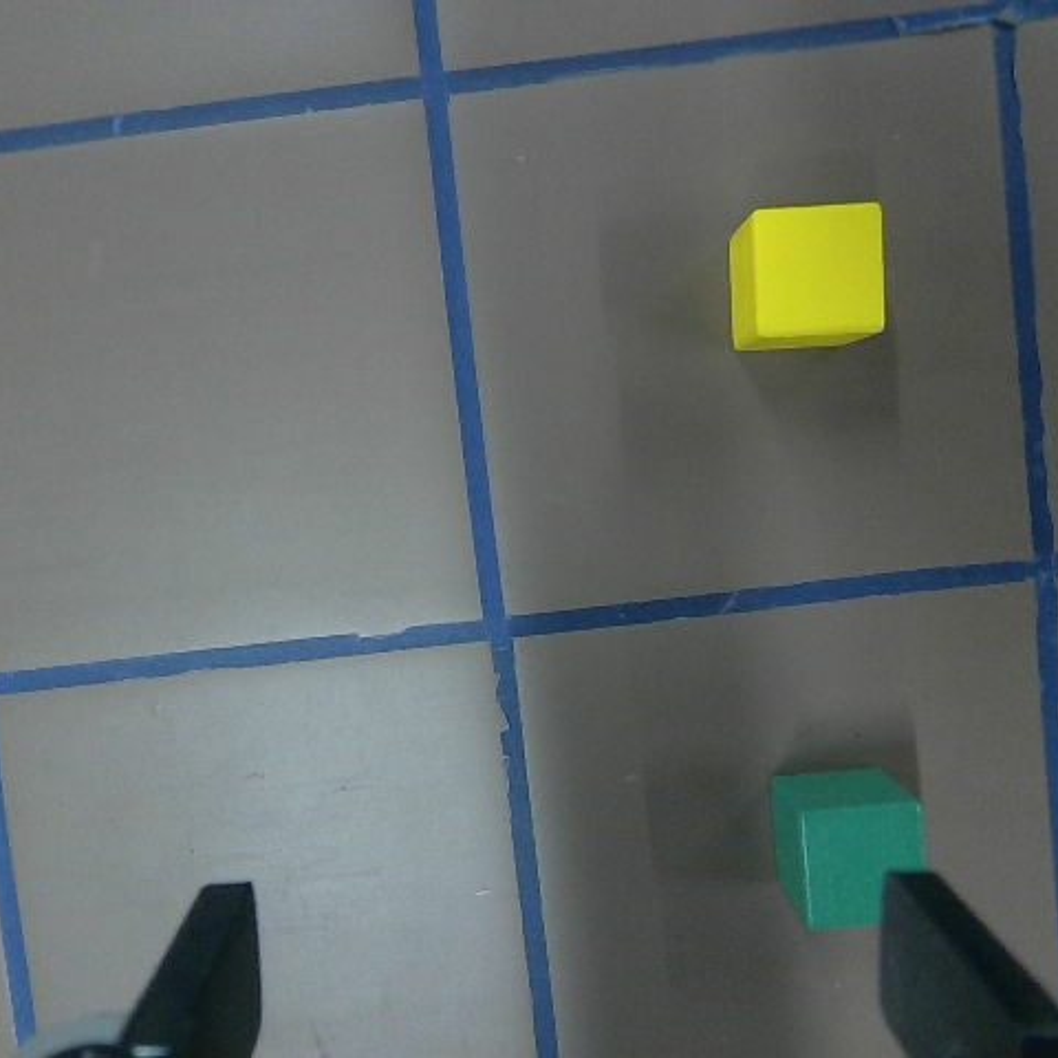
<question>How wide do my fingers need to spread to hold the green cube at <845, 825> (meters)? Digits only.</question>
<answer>0.060</answer>
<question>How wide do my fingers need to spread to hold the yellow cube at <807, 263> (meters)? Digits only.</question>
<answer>0.057</answer>
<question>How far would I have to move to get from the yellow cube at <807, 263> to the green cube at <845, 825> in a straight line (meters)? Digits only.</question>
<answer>0.222</answer>
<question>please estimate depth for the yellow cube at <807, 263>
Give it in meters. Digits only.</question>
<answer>0.393</answer>
